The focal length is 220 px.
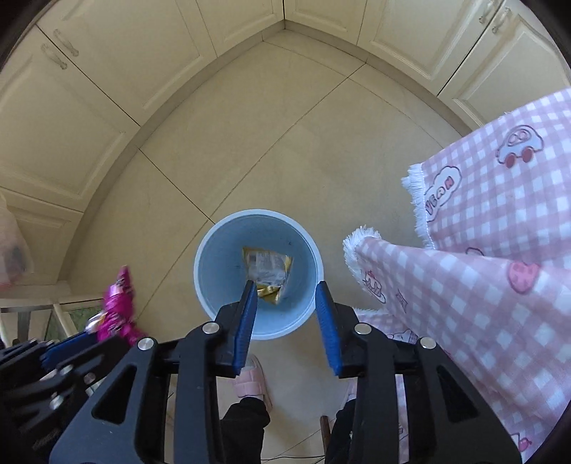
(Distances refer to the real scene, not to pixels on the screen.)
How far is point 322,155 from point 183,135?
0.522m

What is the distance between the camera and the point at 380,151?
674 mm

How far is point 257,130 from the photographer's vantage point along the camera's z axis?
2.312ft

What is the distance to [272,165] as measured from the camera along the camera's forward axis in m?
0.685

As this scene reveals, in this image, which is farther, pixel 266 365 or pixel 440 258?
pixel 266 365

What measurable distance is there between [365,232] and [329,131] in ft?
1.750

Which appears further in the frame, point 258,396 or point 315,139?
point 315,139

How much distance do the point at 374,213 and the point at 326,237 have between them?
174 millimetres

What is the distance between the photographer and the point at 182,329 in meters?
0.629

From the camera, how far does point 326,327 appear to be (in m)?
0.088

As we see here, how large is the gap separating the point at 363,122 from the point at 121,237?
39.75 inches

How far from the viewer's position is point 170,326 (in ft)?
2.074

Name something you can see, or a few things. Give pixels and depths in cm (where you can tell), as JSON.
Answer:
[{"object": "pink checked cloth", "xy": [481, 267]}, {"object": "cream cabinet doors", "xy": [89, 107]}, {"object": "pink slipper", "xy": [252, 379], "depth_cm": 57.5}, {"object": "beige tiled floor", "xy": [250, 142], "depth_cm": 70.0}]

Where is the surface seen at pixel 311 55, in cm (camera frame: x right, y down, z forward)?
(11.5, -79.1, 74.8)

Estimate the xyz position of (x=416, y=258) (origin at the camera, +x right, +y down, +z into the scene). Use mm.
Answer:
(111, 23, 161)

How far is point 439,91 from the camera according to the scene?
0.574m

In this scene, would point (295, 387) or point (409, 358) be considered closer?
point (409, 358)

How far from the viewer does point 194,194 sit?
0.685 m
